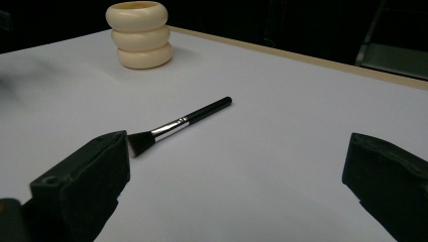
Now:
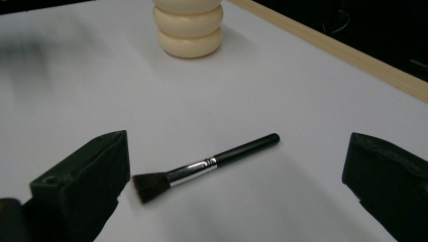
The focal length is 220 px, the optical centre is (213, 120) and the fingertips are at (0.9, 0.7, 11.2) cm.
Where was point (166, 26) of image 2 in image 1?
[123, 44]
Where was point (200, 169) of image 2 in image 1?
[176, 126]
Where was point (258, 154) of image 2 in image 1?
[219, 113]
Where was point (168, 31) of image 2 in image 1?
[125, 48]
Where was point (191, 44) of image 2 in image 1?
[147, 56]
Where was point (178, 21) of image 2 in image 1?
[133, 38]
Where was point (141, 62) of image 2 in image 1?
[106, 76]
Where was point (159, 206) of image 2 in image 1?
[149, 157]
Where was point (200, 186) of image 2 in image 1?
[178, 139]
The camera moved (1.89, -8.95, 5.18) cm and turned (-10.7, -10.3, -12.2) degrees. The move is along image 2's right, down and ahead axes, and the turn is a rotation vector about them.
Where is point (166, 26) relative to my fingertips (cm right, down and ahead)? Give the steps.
Match in image 1: (123, 44)
Lens distortion: small
Without the rotation = (123, 44) rotated by (10.7, 10.3, 12.2) degrees = (183, -15)
Disparity in y = -15 - 26 = -41 px
Pixels from centre = -15 - 120 = -135 px
Depth = (focal length * move down - pixels from centre * move ahead) / disparity = (220 * (-8.95) - (-135) * 5.18) / (-41) = (-1969 - (-699.3)) / (-41) = -1269.7 / (-41) = 31.0 cm
Right of the camera ≈ -6.7 cm
Down from the camera ≈ -13.4 cm
Offset = (right, down, depth) - fingertips = (-6.7, -13.4, 31.0) - (0.9, 0.7, 11.2) = (-7.6, -14.1, 19.8) cm
Between the fingers? no
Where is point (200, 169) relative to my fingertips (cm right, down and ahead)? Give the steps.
Match in image 1: (176, 126)
Lens distortion: small
Without the rotation = (176, 126) rotated by (10.7, 10.3, 12.2) degrees = (219, 81)
Disparity in y = 81 - 169 = -88 px
Pixels from centre = 81 - 120 = -39 px
Depth = (focal length * move down - pixels from centre * move ahead) / disparity = (220 * (-8.95) - (-39) * 5.18) / (-88) = (-1969 - (-202.02)) / (-88) = -1766.98 / (-88) = 20.1 cm
Right of the camera = (x - centre x) * depth / focal length = (200 - 213) * 20.1 / 220 = -1.2 cm
Down from the camera = (y - centre y) * depth / focal length = (169 - 120) * 20.1 / 220 = 4.5 cm
Offset = (right, down, depth) - fingertips = (-1.2, 4.5, 20.1) - (0.9, 0.7, 11.2) = (-2.1, 3.8, 8.9) cm
Between the fingers? no
